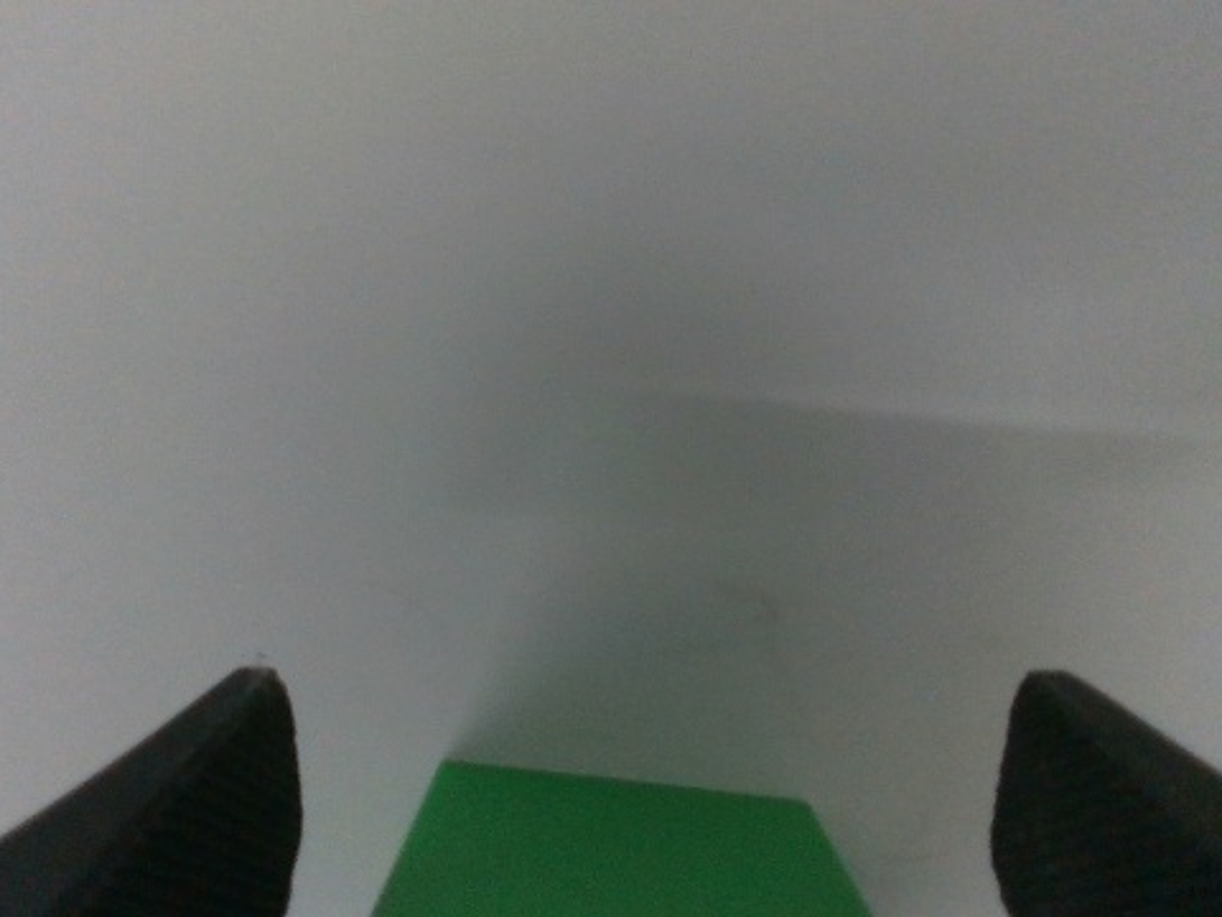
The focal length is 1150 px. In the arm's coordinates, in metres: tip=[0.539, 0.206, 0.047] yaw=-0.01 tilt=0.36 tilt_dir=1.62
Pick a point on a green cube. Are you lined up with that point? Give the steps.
Green cube: pixel (632, 857)
Going straight down, the gripper lands at: (640, 701)
Offset right in the picture ≈ -0.002 m
Offset up in the picture ≈ -0.018 m
Picture right, in the arm's axes = (cos(yaw), sin(yaw)) = (cos(-0.01), sin(-0.01)) = (1.000, -0.010)
Picture up, in the arm's axes = (-sin(yaw), cos(yaw)) = (0.010, 1.000)
Move = offset right × picture right + offset up × picture up = -0.002 × (1.000, -0.010) + (-0.018) × (0.010, 1.000) = (-0.002, -0.018) m
New position = tip + move = (0.539, 0.206) + (-0.002, -0.018) = (0.537, 0.188) m
Distance to move = √((-0.002)² + (-0.018)²) = 0.018 m
Lined up (within 0.02 m)? 0.018 < 0.02, so yes
